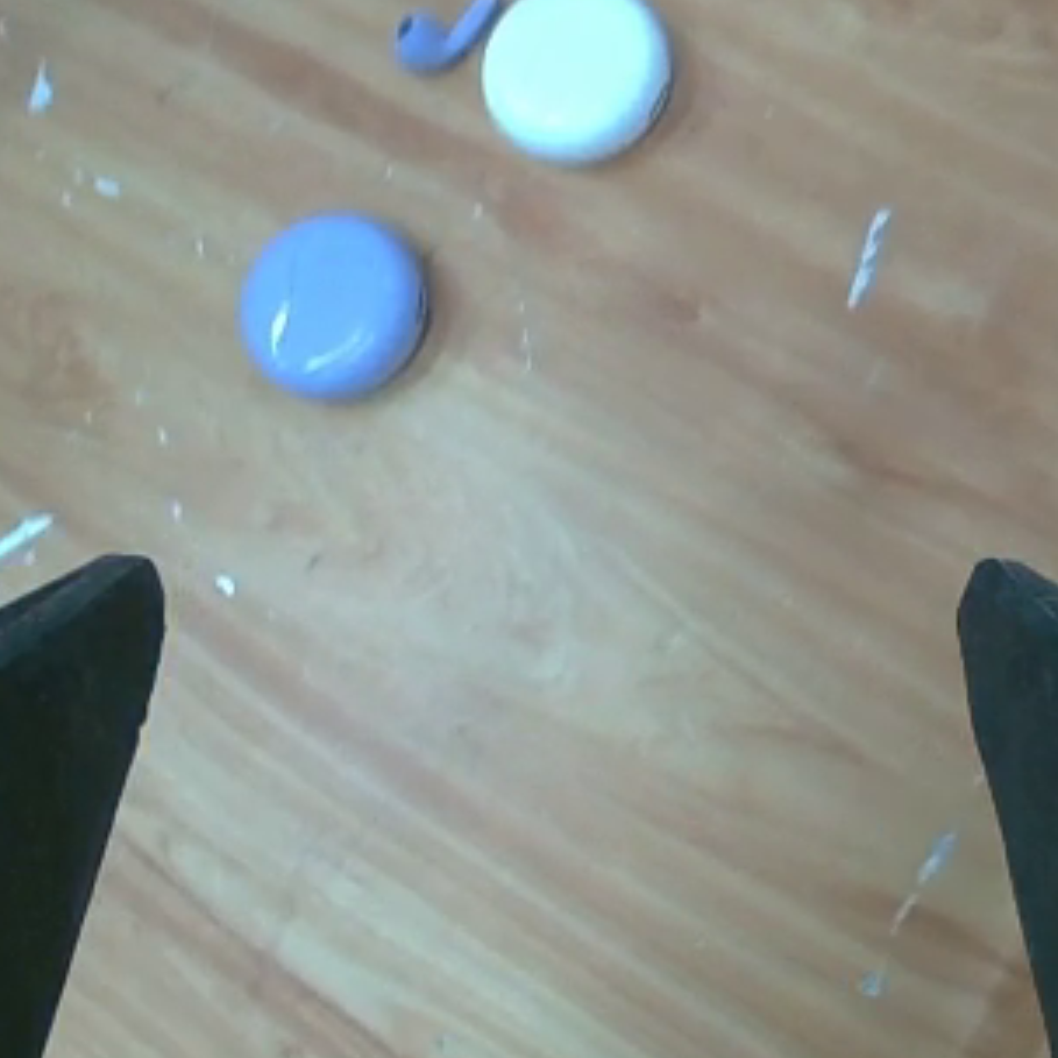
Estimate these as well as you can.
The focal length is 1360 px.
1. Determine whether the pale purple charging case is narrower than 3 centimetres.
no
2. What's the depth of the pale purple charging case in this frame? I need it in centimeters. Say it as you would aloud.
thirty-five centimetres
